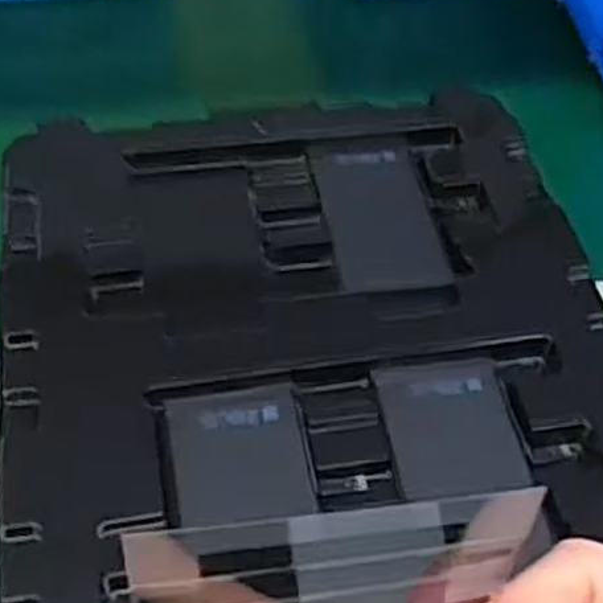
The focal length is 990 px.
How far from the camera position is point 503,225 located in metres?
0.401

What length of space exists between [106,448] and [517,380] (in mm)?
143

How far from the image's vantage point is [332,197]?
0.415 meters

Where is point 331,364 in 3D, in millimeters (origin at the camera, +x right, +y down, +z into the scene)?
(11, 22, 354)

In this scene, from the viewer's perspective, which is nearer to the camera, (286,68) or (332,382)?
(332,382)

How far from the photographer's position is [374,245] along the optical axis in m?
0.394

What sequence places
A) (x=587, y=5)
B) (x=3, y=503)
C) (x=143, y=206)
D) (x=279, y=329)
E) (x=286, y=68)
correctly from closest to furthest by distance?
(x=3, y=503) → (x=279, y=329) → (x=143, y=206) → (x=587, y=5) → (x=286, y=68)

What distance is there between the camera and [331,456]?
33.0cm

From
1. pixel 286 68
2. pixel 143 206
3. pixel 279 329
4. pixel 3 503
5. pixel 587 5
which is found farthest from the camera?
pixel 286 68

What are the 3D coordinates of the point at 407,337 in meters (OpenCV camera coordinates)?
(0.039, 0.013, 0.362)

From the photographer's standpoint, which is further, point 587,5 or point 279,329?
point 587,5

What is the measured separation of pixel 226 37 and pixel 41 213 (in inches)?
7.91

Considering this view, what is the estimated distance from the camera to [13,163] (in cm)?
42.7

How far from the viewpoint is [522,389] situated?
1.129ft

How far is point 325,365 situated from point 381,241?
67 millimetres

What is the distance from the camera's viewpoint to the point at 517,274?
0.380m

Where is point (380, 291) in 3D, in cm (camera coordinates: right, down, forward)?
(3.0, -0.4, 37.7)

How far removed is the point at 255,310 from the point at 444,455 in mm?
91

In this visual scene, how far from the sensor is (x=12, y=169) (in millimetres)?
426

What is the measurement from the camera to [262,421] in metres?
0.338

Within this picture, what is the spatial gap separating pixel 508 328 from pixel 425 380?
3.9cm

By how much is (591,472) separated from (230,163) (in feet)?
0.658

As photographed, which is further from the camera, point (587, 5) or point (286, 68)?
point (286, 68)
